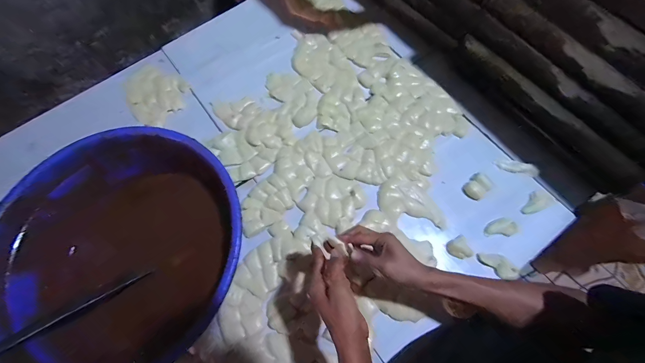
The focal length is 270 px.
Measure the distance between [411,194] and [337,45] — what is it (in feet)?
1.537

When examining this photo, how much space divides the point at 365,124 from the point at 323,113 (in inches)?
4.25

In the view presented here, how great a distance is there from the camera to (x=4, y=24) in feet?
2.682

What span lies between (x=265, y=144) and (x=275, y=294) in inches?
13.08

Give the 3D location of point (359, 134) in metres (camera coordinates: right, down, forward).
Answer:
(0.088, -0.113, 0.651)

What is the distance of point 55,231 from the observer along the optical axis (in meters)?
0.518

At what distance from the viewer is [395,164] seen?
622 mm

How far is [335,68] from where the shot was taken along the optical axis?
0.723 metres

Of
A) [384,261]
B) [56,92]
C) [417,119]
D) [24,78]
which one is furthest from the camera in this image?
[56,92]

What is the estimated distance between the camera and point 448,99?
26.90 inches

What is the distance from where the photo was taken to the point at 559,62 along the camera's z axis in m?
0.504

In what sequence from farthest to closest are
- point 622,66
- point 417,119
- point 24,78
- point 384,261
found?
point 24,78 > point 417,119 > point 622,66 > point 384,261

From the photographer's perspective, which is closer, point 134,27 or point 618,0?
point 618,0

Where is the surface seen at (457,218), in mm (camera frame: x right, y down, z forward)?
(292, 81, 589)

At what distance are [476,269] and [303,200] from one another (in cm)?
37.8

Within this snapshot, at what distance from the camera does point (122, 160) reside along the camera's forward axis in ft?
1.900

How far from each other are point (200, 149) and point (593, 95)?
0.719 metres

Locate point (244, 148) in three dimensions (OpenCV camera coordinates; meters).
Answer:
(-0.188, -0.080, 0.651)

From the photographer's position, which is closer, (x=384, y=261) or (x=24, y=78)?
(x=384, y=261)

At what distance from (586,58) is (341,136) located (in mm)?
463

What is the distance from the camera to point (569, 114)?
0.546m

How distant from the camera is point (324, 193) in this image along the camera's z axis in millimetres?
603

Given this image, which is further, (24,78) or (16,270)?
(24,78)
